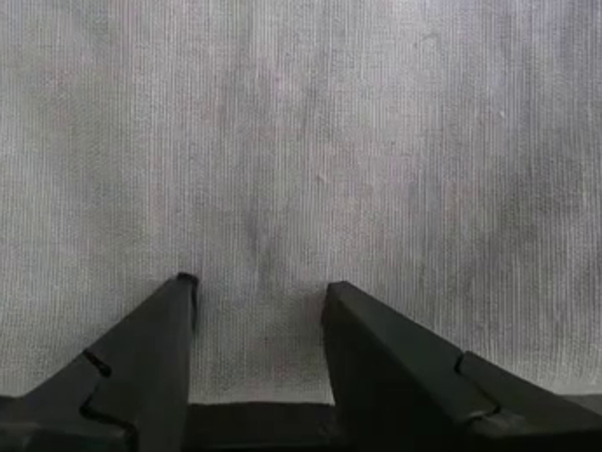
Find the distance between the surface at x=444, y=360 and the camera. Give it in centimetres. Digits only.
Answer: 7.8
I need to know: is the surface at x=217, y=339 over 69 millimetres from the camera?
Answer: yes
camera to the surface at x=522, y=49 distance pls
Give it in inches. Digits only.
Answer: 4.6
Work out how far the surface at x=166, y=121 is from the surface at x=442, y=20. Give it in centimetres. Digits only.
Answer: 5.7
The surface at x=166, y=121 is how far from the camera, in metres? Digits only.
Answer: 0.104
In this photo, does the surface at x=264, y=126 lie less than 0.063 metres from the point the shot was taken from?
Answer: no
